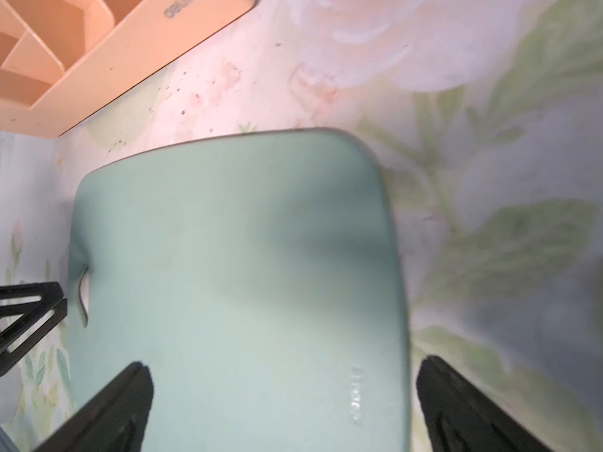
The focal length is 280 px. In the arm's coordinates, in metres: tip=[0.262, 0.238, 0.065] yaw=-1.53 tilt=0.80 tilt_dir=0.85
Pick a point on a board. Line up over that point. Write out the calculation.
Board: pixel (240, 230)
Where the gripper would land: (342, 322)
Gap right in the image ≈ -0.065 m
Gap up in the image ≈ 0.041 m
Image right, in the arm's axes = (cos(yaw), sin(yaw)) = (cos(-1.53), sin(-1.53)) = (0.041, -0.999)
Image up, in the arm's axes = (-sin(yaw), cos(yaw)) = (0.999, 0.041)
Move = gap right · image right + gap up · image up = -0.065 · (0.041, -0.999) + 0.041 · (0.999, 0.041) = (0.038, 0.067) m
New position = tip + move = (0.262, 0.238) + (0.038, 0.067) = (0.300, 0.305) m
Length of the move = √(0.038² + 0.067²) = 0.077 m
Lined up to begin with (within 0.02 m)? 0.077 ≥ 0.02, so no
